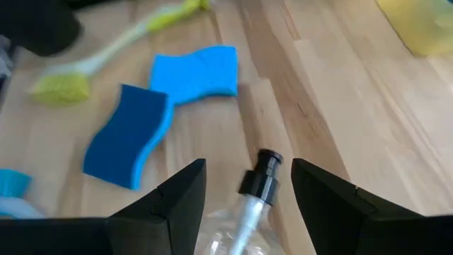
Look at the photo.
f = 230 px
Suppose a hand presses on the camera-view right side of the sponge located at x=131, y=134 and shoves it sideways; will the sponge go away from the gripper or toward the gripper?
Answer:
away from the gripper
Measuring how far the bottle located at x=236, y=234 is from the sponge, with the tape's end hooked on the sponge, which way does the tape run across the photo: left or right?
Answer:
right
